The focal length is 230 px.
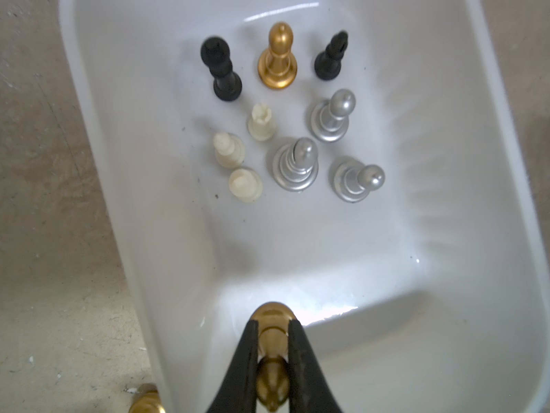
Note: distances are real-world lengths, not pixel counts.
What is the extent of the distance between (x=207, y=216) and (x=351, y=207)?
0.097 metres

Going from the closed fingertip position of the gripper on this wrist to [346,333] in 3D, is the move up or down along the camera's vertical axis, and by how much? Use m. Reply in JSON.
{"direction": "down", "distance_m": 0.031}

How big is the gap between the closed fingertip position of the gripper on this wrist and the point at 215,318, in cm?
5.9

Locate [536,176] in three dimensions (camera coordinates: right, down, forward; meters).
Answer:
(0.186, -0.020, 0.163)

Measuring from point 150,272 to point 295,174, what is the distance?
0.297 ft

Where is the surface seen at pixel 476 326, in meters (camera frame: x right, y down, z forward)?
(0.106, 0.059, 0.122)

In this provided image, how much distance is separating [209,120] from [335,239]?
0.111 m

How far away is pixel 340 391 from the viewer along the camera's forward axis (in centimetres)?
13.6

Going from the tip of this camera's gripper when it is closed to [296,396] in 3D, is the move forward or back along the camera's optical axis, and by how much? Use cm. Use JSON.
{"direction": "back", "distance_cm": 3.2}

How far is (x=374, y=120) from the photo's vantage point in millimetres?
155

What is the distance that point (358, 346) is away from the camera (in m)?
0.155

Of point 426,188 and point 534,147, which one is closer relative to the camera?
point 426,188

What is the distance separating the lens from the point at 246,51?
15.0cm

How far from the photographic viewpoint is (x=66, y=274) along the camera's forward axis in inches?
6.03

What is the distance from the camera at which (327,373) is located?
0.485ft

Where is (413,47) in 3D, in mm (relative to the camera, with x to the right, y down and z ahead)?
(74, -79, 121)

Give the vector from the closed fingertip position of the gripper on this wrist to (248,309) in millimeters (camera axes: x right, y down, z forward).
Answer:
(-18, 15, 59)

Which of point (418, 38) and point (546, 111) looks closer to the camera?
point (418, 38)

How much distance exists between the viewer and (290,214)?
155 millimetres

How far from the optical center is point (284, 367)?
0.081 m

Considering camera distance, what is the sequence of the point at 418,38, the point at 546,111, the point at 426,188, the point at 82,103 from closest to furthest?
the point at 82,103
the point at 418,38
the point at 426,188
the point at 546,111

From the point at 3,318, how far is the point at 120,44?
0.180m

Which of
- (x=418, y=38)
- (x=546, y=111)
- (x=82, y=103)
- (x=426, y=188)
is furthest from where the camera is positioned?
(x=546, y=111)

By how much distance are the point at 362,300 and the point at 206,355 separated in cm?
10.3

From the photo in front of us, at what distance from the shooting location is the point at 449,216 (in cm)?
13.0

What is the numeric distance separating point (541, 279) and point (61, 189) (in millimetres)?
259

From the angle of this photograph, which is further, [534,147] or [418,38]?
[534,147]
